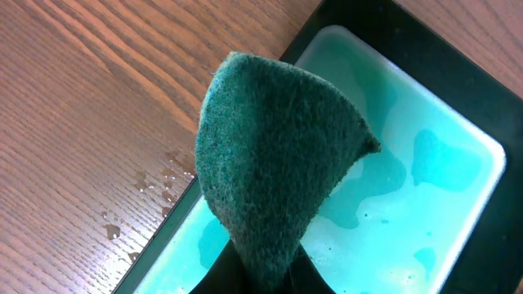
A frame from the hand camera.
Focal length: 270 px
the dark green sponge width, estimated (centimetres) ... 4
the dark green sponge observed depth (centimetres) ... 7
